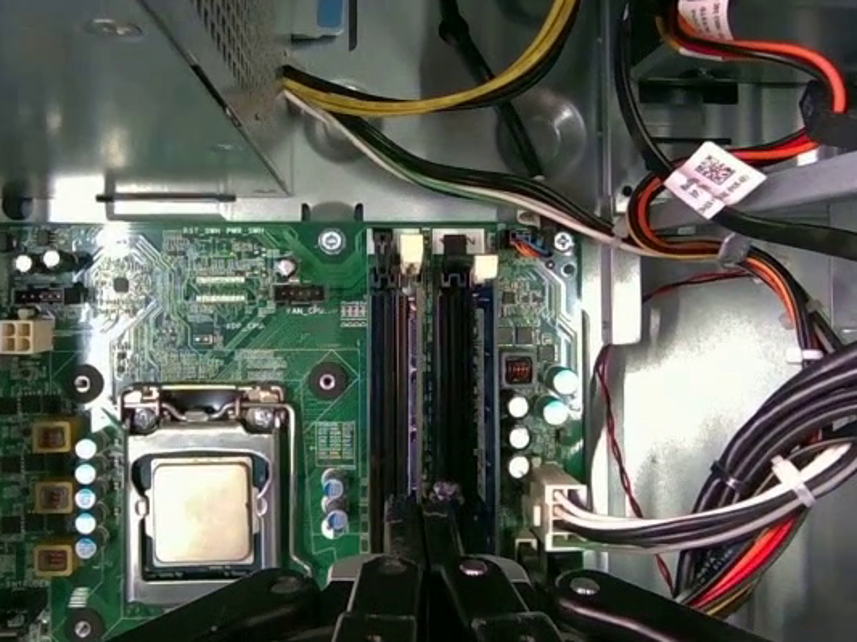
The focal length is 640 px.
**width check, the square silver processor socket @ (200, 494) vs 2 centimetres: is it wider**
yes

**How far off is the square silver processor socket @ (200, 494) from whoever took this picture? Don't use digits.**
nineteen centimetres

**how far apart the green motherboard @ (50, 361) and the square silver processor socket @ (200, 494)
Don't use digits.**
six centimetres

